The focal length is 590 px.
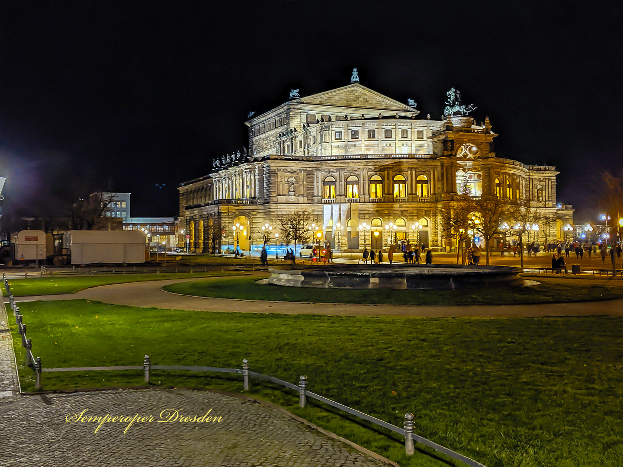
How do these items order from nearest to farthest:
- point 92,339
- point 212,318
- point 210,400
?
1. point 210,400
2. point 92,339
3. point 212,318

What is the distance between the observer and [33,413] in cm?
986

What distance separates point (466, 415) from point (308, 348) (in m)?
6.13

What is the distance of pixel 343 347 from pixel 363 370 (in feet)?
8.44

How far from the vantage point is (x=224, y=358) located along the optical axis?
14.1 m

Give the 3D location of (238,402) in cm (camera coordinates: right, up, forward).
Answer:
(-131, -302, 1056)

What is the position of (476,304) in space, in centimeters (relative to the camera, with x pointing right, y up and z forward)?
(676, -293, 2458)

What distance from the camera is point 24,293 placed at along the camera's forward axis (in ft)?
104

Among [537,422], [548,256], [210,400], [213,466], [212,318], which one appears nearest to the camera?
[213,466]

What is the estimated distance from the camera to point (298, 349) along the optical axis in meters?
14.9

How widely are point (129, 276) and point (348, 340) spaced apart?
109ft

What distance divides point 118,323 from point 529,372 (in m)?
13.5

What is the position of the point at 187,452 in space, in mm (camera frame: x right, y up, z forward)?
(-1667, -2953, 7957)

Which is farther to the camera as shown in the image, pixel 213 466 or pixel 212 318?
pixel 212 318

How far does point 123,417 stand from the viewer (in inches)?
376

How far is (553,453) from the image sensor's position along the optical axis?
25.7ft

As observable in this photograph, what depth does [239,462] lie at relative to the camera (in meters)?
7.61

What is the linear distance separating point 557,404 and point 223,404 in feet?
18.5

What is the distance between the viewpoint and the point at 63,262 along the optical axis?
6129 cm

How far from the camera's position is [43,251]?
63.1 m

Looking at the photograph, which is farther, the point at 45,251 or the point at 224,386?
the point at 45,251

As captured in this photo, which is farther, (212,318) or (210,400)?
(212,318)

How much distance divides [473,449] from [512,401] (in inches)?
94.9
